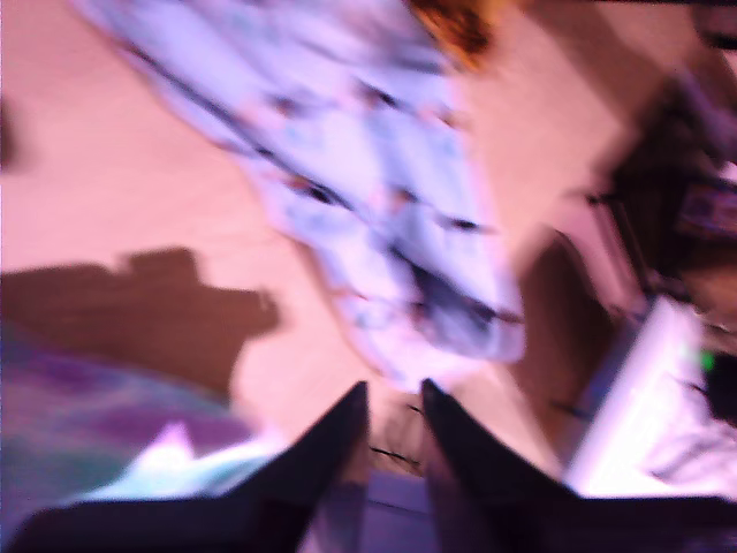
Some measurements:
Say the depth of the lavender sock located at (x=369, y=196). Report lengths in millimeters. 217 mm.
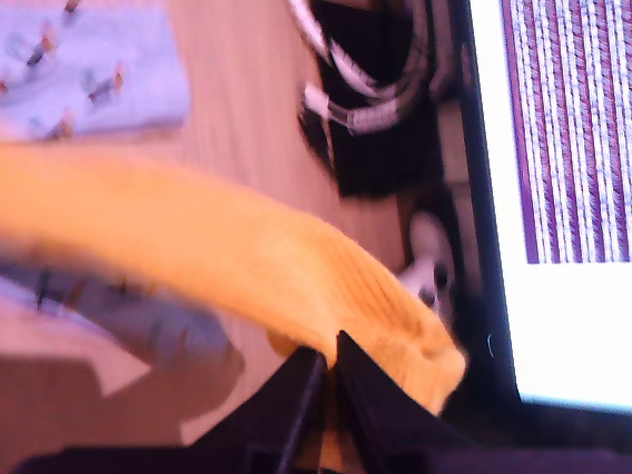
Say the depth of the surface at (x=417, y=211). Report lengths in millimeters. 528 mm.
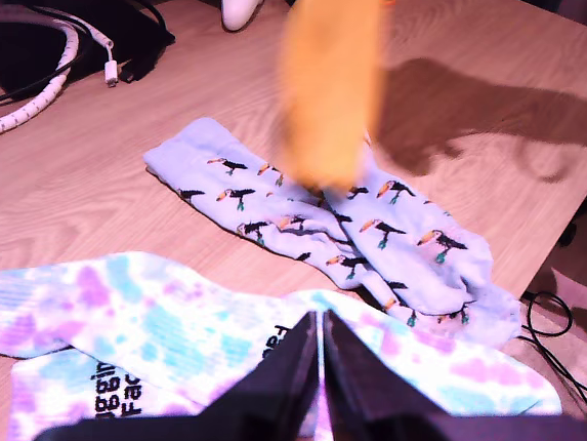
Say the depth of the surface at (x=279, y=31). Report lengths in millimeters. 560 mm.
